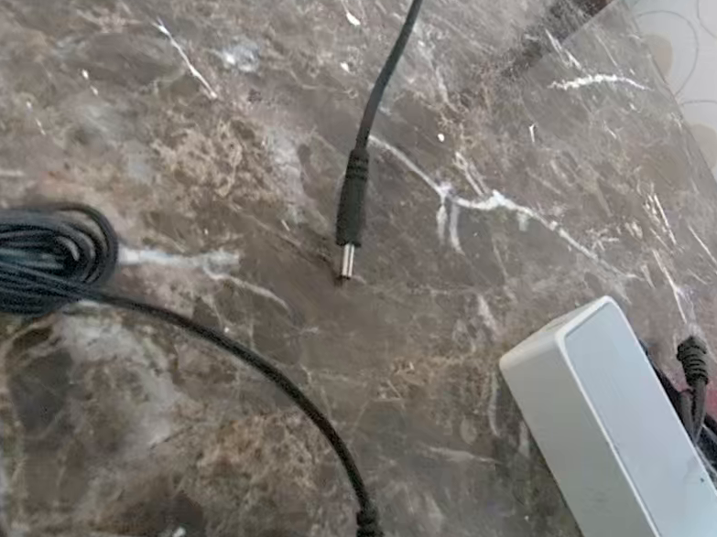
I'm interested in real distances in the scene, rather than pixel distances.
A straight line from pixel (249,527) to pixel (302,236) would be 82mm long.
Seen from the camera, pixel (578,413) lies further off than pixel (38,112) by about 83mm.
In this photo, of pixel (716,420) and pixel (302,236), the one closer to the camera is pixel (302,236).
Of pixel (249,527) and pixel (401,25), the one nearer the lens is pixel (249,527).
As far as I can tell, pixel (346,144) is 220mm from the camera.
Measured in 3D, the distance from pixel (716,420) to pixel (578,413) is 172mm.
